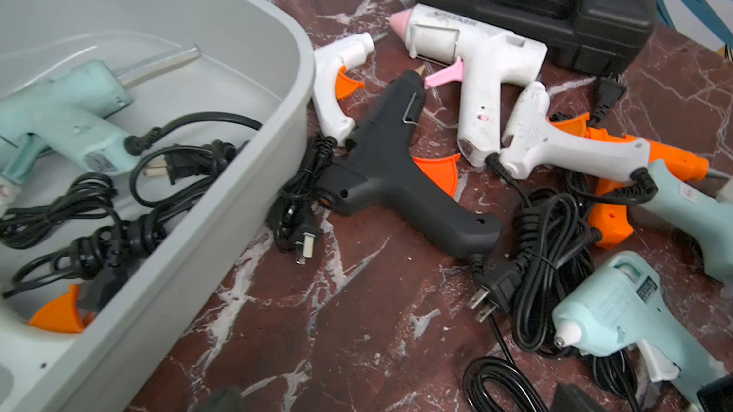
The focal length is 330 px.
After turning the picture upside down, would the pink trigger at column 449, row 75 end up nearer the top edge than the black glue gun at column 378, row 176?
Answer: no
Scanning this photo from top to bottom, which of the black glue gun at column 378, row 176 or the pink trigger at column 449, row 75 do you reach last?
Answer: the black glue gun
